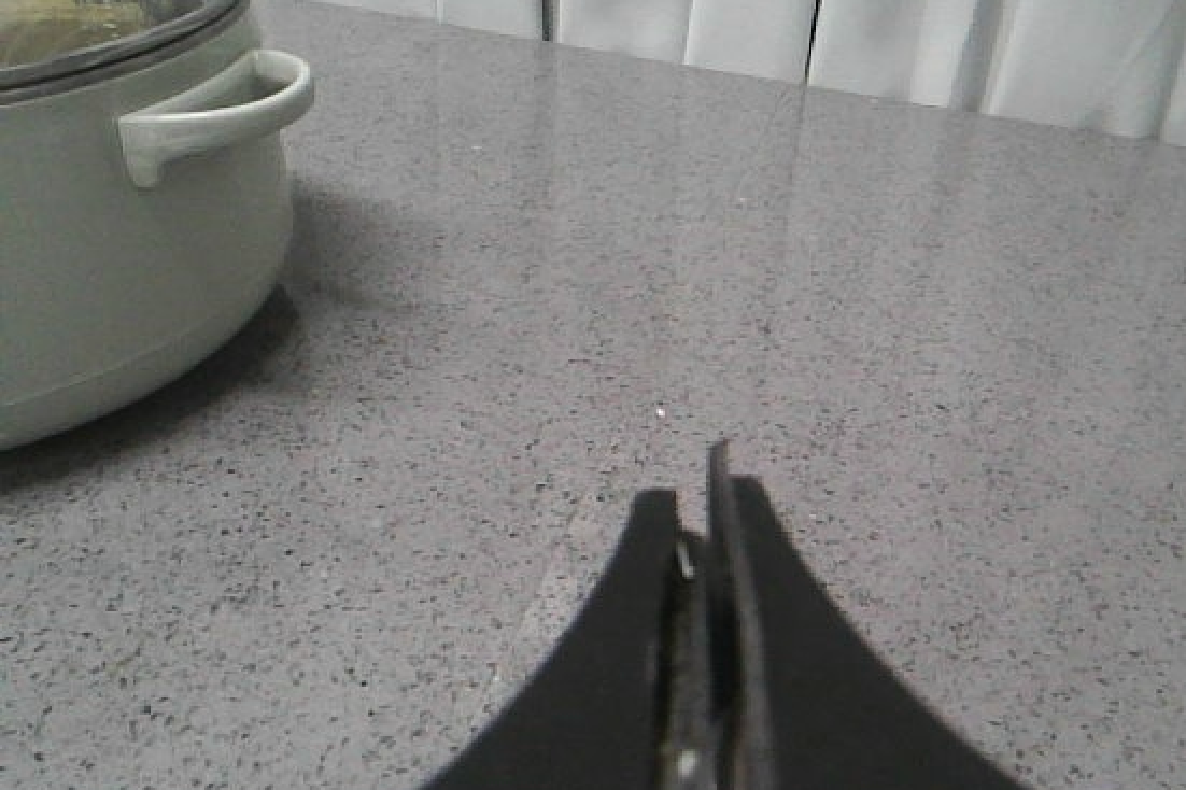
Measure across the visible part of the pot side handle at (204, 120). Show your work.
Real size ≈ 6.9 cm
Edges: (125, 160), (308, 69)
Size in pixels = sqrt((308 - 125)^2 + (160 - 69)^2) = 204 px
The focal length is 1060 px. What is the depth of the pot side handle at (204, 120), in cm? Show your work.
Distance = focal length * real size / size in pixels = 1060 * 6.9 / 204 = 35.9 cm
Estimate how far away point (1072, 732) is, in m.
0.311
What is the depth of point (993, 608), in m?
0.349
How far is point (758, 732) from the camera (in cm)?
7.1
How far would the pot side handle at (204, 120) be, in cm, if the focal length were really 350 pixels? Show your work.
Distance = focal length * real size / size in pixels = 350 * 6.9 / 204 = 11.8 cm
